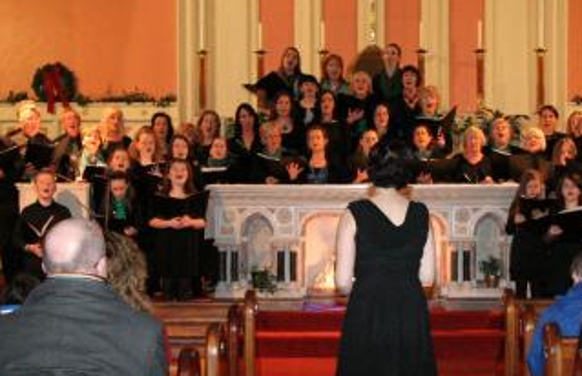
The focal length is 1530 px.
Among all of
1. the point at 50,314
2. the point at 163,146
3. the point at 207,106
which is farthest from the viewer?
the point at 207,106

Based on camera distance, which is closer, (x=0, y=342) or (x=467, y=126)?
(x=0, y=342)

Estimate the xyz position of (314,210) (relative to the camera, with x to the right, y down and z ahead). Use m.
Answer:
(0.18, 0.17, 11.53)

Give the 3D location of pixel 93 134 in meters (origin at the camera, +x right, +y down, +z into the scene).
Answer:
(-1.52, -0.42, 11.95)

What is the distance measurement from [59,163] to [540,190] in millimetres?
3751

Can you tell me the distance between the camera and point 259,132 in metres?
12.3

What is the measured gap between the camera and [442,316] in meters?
10.4

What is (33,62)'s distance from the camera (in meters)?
17.0

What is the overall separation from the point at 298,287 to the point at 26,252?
6.74 ft

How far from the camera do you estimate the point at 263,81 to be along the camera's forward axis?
1331cm

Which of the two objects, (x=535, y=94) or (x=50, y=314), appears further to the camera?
(x=535, y=94)

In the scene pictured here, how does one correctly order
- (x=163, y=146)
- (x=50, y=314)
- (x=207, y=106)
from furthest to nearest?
1. (x=207, y=106)
2. (x=163, y=146)
3. (x=50, y=314)

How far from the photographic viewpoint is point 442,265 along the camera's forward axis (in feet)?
38.3

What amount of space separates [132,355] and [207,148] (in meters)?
7.95

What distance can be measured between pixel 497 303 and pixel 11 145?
3.84 metres

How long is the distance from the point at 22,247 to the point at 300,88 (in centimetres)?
316

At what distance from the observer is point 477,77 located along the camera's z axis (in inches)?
618

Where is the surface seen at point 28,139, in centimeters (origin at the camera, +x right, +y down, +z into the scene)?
(-202, -37, 1189)

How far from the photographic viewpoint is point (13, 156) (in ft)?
37.7

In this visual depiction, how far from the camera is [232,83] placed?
16119mm

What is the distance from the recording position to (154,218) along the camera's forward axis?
11.2 meters

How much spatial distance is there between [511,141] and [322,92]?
1.68 m
